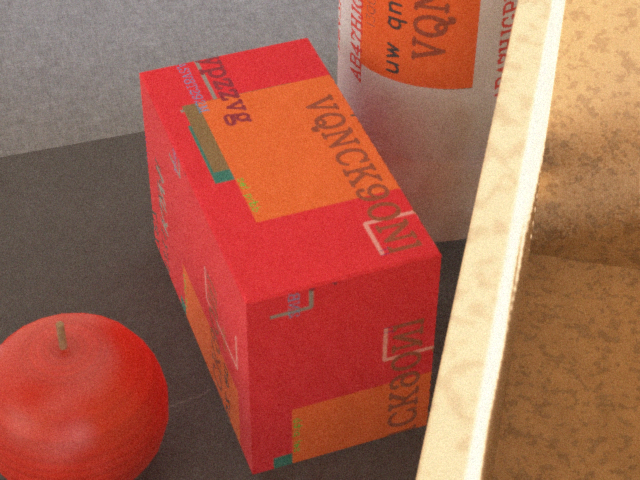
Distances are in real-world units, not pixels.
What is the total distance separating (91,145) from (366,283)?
0.206 meters

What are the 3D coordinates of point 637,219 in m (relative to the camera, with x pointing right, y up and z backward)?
(0.116, 0.007, -0.539)

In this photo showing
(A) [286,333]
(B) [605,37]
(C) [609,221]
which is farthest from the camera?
(C) [609,221]

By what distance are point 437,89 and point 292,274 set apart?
0.113m

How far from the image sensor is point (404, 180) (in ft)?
1.813

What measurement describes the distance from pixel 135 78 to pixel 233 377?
1.741m

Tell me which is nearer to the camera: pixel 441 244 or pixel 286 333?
pixel 286 333

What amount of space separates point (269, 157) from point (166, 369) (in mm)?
92

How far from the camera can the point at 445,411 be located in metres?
0.222

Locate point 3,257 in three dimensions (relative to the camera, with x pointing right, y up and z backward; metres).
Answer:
(-0.120, -0.007, -0.563)

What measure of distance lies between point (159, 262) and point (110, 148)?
7.2 cm

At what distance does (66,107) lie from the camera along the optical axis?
2.128 metres

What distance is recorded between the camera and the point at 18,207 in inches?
22.98

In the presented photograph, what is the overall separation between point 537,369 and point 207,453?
11.9 centimetres

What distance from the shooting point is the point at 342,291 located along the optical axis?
443mm

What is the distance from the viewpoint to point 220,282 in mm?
462

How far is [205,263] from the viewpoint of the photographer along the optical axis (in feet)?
1.571

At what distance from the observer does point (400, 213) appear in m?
0.461

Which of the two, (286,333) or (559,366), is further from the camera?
(559,366)

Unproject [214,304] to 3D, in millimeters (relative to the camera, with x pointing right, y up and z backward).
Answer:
(-34, -21, -481)

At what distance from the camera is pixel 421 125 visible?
0.533m

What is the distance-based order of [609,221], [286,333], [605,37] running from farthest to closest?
[609,221] → [605,37] → [286,333]
